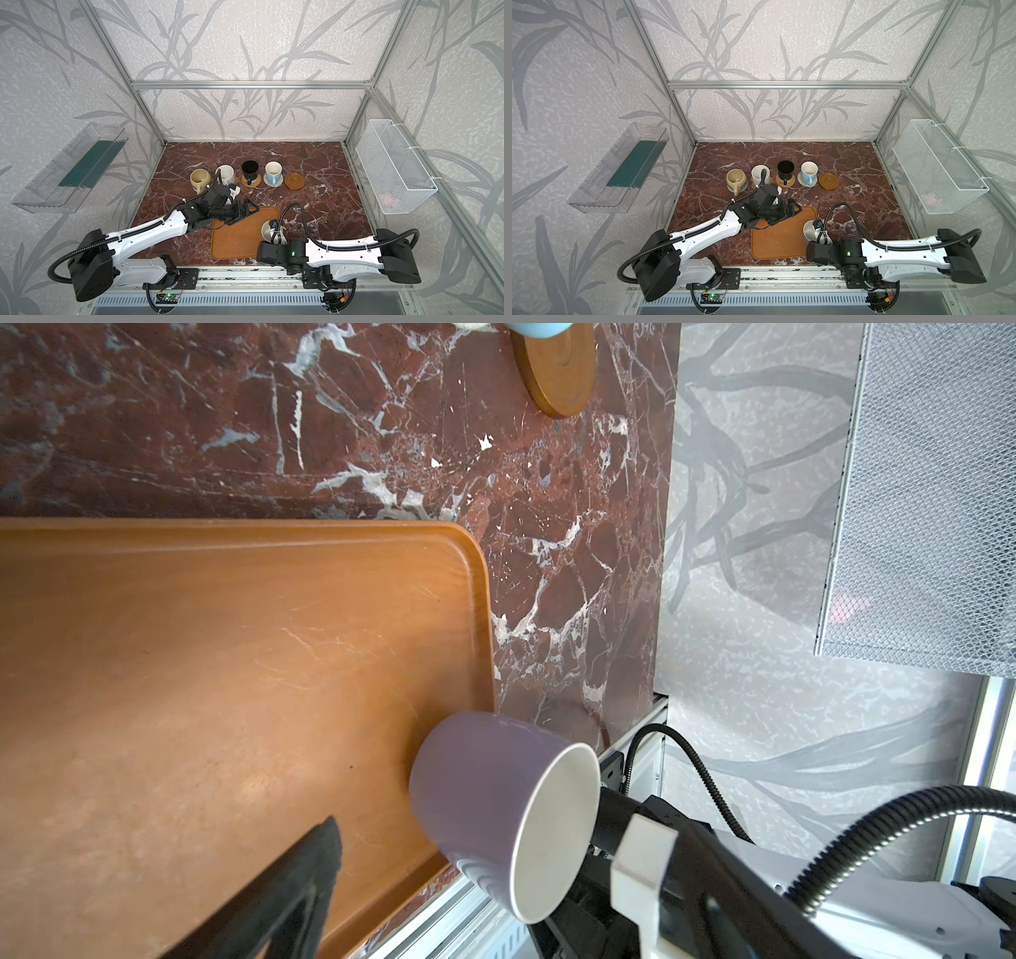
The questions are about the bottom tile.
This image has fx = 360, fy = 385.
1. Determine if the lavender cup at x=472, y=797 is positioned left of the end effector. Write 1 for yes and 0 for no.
1
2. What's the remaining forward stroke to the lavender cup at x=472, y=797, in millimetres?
That'd be 69 mm.
